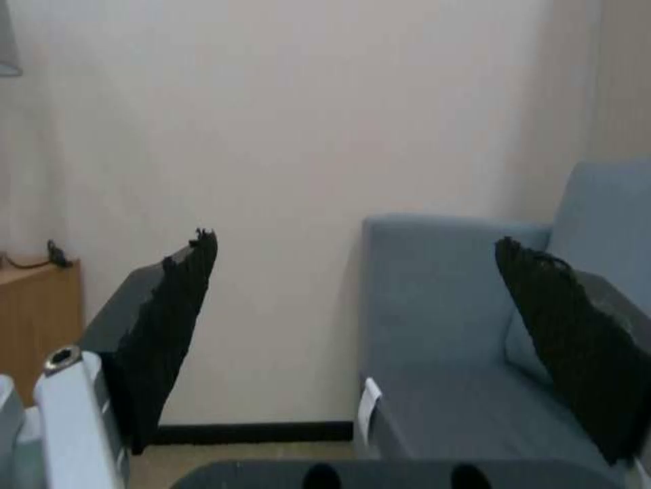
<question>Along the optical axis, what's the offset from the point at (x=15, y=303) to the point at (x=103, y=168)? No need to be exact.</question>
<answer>23 centimetres.</answer>
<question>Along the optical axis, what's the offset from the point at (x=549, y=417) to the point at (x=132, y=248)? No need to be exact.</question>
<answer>34 centimetres.</answer>
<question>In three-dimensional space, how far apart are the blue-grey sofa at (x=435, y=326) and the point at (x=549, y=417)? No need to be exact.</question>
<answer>32 centimetres.</answer>
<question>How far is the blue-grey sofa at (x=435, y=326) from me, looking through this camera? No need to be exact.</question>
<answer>91 centimetres.</answer>
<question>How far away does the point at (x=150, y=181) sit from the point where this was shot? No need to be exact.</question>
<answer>97 centimetres.</answer>
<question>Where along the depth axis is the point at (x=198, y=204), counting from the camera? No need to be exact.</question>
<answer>99 centimetres.</answer>
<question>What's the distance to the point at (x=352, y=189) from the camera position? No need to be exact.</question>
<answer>104 centimetres.</answer>
